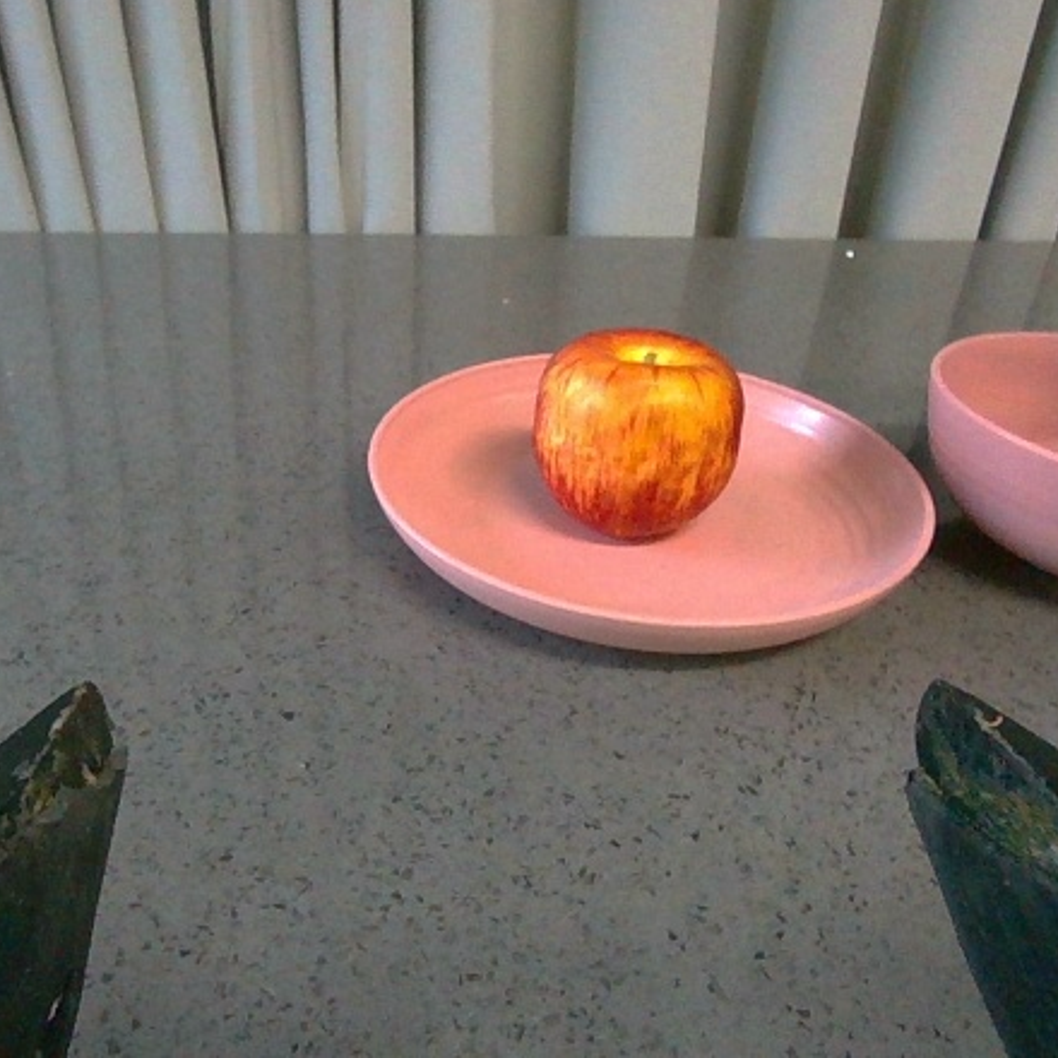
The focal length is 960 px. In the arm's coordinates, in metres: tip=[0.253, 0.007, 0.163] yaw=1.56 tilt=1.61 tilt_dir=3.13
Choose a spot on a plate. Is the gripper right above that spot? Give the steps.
Plate: pixel (821, 522)
Spot straight below the gripper: below the picture
Error right in the picture: about 0.143 m
Error up in the picture: about 0.219 m
Picture right, in the arm's axes = (cos(yaw), sin(yaw)) = (cos(1.56), sin(1.56)) = (0.011, 1.000)
Picture up, in the arm's axes = (-sin(yaw), cos(yaw)) = (-1.000, 0.011)
Move = error right * picture right + error up * picture up = 0.143 * (0.011, 1.000) + 0.219 * (-1.000, 0.011) = (-0.217, 0.145) m
Target = tip + move = (0.253, 0.007) + (-0.217, 0.145) = (0.036, 0.152) m
Distance to move = sqrt((-0.217)^2 + 0.145^2) = 0.261 m
Lined up (within 0.02 m)? 0.261 >= 0.02, so no
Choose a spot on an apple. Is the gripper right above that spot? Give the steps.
Apple: pixel (638, 407)
Spot straight below the gripper: below the picture
Error right in the picture: about 0.065 m
Error up in the picture: about 0.199 m
Picture right, in the arm's axes = (cos(yaw), sin(yaw)) = (cos(1.56), sin(1.56)) = (0.011, 1.000)
Picture up, in the arm's axes = (-sin(yaw), cos(yaw)) = (-1.000, 0.011)
Move = error right * picture right + error up * picture up = 0.065 * (0.011, 1.000) + 0.199 * (-1.000, 0.011) = (-0.198, 0.067) m
Target = tip + move = (0.253, 0.007) + (-0.198, 0.067) = (0.055, 0.074) m
Distance to move = sqrt((-0.198)^2 + 0.067^2) = 0.209 m
Lined up (within 0.02 m)? 0.209 >= 0.02, so no
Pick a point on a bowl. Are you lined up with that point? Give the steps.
Bowl: pixel (1054, 426)
Spot straight below the gripper: below the picture
Error right in the picture: about 0.249 m
Error up in the picture: about 0.264 m
Picture right, in the arm's axes = (cos(yaw), sin(yaw)) = (cos(1.56), sin(1.56)) = (0.011, 1.000)
Picture up, in the arm's axes = (-sin(yaw), cos(yaw)) = (-1.000, 0.011)
Move = error right * picture right + error up * picture up = 0.249 * (0.011, 1.000) + 0.264 * (-1.000, 0.011) = (-0.261, 0.252) m
Target = tip + move = (0.253, 0.007) + (-0.261, 0.252) = (-0.008, 0.259) m
Distance to move = sqrt((-0.261)^2 + 0.252^2) = 0.363 m
Lined up (within 0.02 m)? 0.363 >= 0.02, so no
